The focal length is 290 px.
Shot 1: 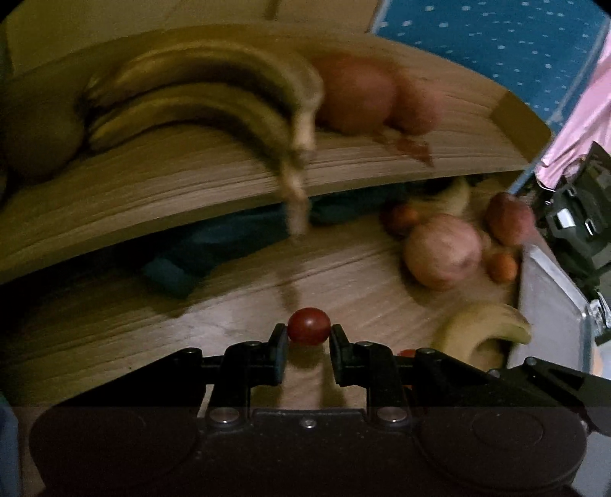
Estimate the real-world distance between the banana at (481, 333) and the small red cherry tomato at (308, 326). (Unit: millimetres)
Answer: The distance is about 142 millimeters.
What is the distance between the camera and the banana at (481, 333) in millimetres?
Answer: The banana at (481, 333) sits about 189 millimeters away.
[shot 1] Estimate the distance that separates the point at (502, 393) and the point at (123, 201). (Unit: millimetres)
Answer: It comes to 182 millimeters.
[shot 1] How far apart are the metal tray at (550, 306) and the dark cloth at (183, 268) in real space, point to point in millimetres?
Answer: I get 409 millimeters.
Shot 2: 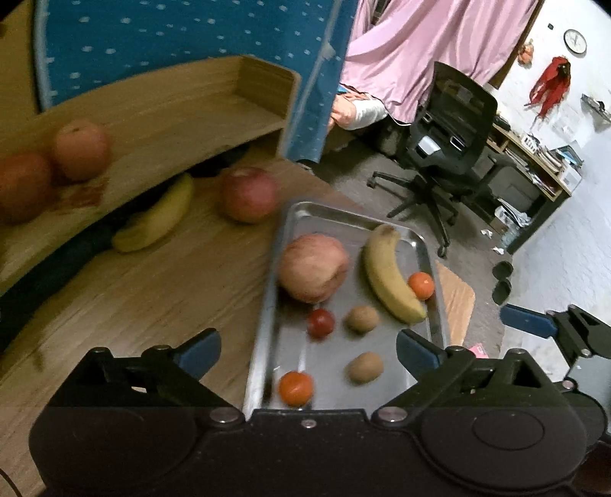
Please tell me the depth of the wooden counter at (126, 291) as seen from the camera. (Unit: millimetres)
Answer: 230 millimeters or so.
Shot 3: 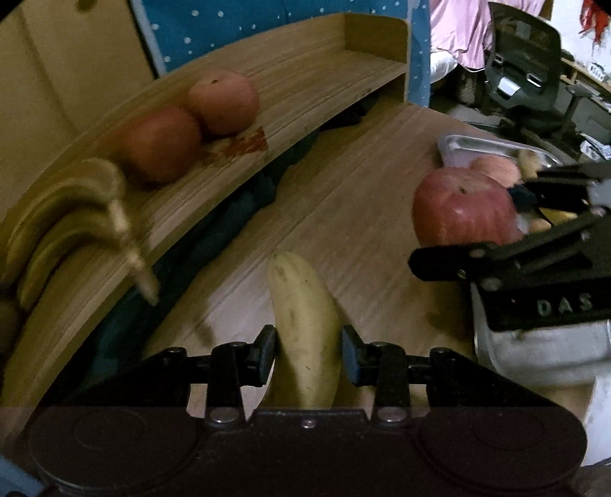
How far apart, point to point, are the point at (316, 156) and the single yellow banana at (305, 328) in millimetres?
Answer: approx 225 millimeters
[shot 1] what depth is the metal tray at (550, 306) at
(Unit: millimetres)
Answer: Looks like 271 millimeters.
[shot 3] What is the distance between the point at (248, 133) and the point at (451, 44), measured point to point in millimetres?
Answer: About 1980 millimeters, straight-line.
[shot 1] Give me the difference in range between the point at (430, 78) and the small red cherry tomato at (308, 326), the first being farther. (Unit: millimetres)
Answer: The point at (430, 78) is farther by 46 millimeters.
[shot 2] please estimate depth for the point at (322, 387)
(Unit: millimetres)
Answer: Maybe 231 millimeters.
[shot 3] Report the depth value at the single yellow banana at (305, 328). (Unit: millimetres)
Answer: About 142 millimeters from the camera.
